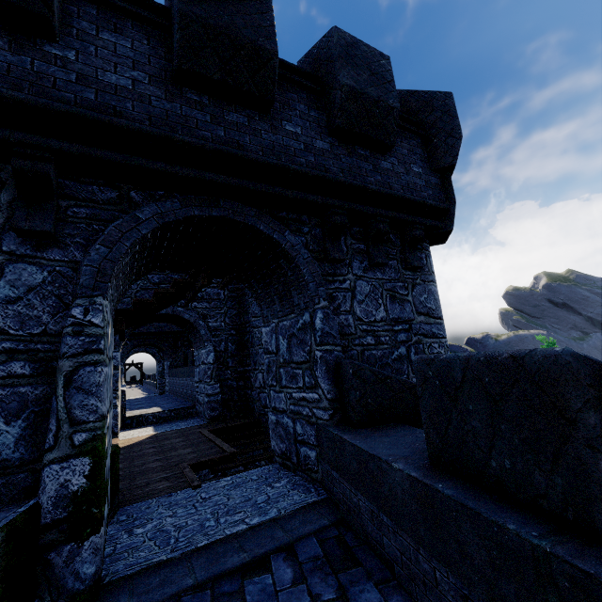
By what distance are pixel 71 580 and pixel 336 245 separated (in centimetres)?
511

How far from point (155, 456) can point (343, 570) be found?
6033 mm

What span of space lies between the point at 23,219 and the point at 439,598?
5.02 m

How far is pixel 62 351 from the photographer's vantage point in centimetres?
308

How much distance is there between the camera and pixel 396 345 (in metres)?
5.64

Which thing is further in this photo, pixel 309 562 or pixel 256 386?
pixel 256 386

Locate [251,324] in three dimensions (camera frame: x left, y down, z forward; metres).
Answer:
(1.92, 0.90, 11.70)

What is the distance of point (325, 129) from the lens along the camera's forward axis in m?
5.23

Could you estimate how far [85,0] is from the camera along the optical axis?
363 cm

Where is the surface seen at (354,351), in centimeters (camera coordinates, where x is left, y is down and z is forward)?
(-90, 86, 512)

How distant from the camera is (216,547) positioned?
3.43 m

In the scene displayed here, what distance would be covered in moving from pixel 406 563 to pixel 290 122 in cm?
570

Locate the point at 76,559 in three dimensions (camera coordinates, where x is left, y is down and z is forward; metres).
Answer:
(2.07, 2.38, 2.78)

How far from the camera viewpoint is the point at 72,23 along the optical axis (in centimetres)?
350

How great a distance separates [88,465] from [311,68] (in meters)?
7.01

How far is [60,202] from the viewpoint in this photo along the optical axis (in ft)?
11.4

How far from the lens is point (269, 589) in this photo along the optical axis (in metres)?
2.78

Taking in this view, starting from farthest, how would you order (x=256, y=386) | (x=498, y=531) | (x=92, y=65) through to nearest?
(x=256, y=386), (x=92, y=65), (x=498, y=531)

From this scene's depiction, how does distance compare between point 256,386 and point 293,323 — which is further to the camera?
point 256,386

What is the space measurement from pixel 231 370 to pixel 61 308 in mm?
9111

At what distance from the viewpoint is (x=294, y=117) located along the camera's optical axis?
493 centimetres

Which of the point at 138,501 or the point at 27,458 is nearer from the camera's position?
the point at 27,458

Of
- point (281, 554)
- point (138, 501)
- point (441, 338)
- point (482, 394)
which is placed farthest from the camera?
point (441, 338)
